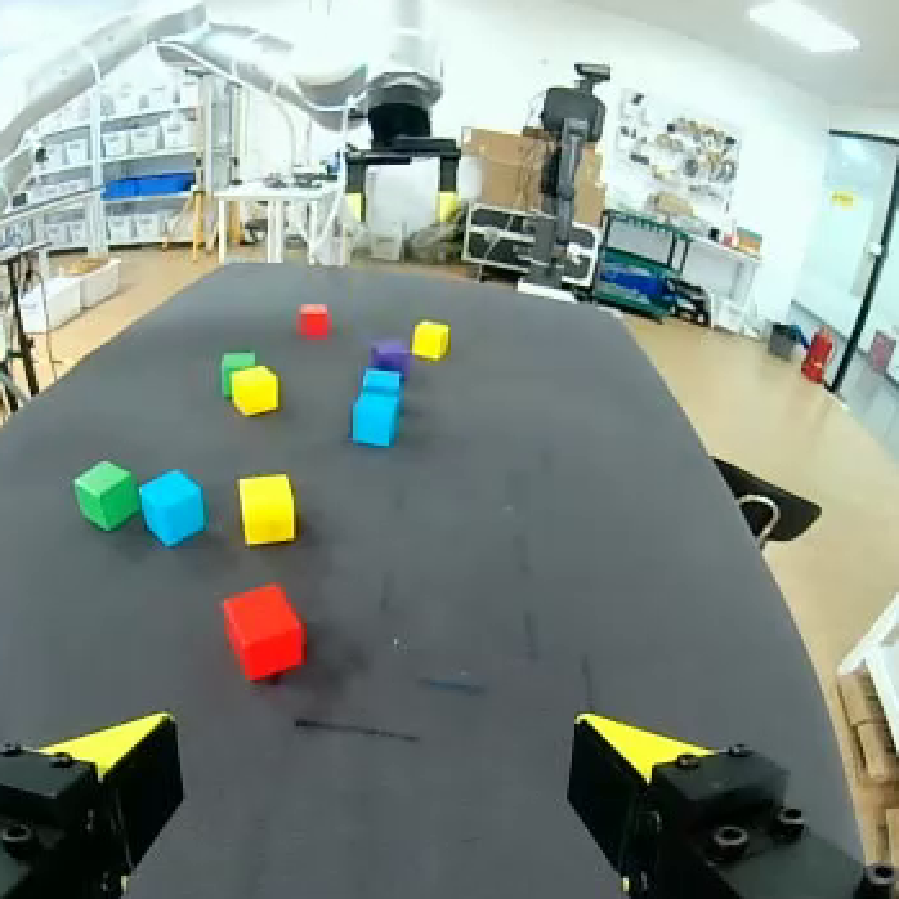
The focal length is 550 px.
Can you measure the yellow cube @ <266, 498> to the blue cube @ <176, 511>? (in centimeters) A rough figure will do. Number only. Answer: 6
To pick up the red cube @ <261, 622>, how wide is it across? (in centimeters) A rough figure will do. Number only. Answer: 3
What's the depth to the red cube @ <261, 622>? (in centimeters) A rough figure will do. Number only. Answer: 25
How far back from the lens is the green cube @ <106, 493>? (in centimeters) A rough figure will do. Number only. Answer: 31
